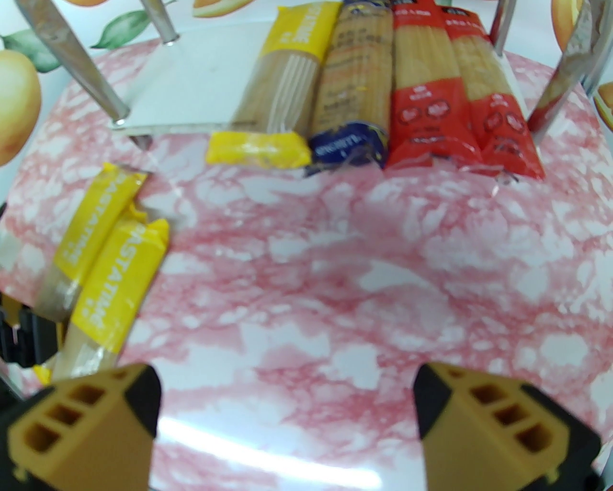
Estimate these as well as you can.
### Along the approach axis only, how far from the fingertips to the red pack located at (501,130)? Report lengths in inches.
6.1 inches in the pointing direction.

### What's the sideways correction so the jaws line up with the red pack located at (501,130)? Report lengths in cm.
16.6 centimeters to the right, approximately.

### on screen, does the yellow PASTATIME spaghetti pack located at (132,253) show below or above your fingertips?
In the picture, the yellow PASTATIME spaghetti pack located at (132,253) is above the fingertips.

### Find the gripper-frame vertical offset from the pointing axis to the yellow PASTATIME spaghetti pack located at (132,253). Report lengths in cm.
Shift 7.7 centimeters down.

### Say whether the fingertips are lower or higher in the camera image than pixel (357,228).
The fingertips are lower in the camera image.

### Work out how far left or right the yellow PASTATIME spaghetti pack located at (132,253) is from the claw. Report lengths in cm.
16.4 centimeters to the left.

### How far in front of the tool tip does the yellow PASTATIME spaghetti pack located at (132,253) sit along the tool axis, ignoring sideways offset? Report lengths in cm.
Estimated 20.7 centimeters.

